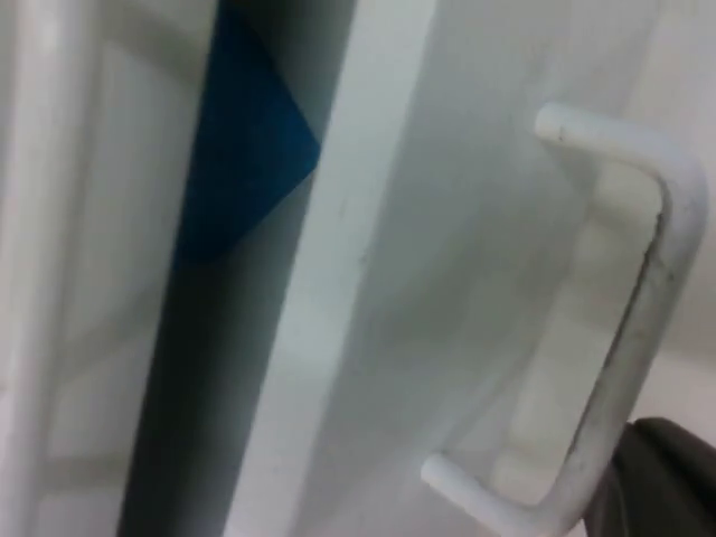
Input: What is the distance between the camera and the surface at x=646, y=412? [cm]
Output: 16.3 cm.
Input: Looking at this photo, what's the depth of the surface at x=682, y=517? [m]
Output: 0.084 m.
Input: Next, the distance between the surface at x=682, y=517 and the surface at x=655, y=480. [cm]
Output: 1.0 cm.
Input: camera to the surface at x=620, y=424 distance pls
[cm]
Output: 9.5 cm.
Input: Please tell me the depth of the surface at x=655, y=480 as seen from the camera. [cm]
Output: 9.4 cm.
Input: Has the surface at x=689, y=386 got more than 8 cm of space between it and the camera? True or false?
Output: True.
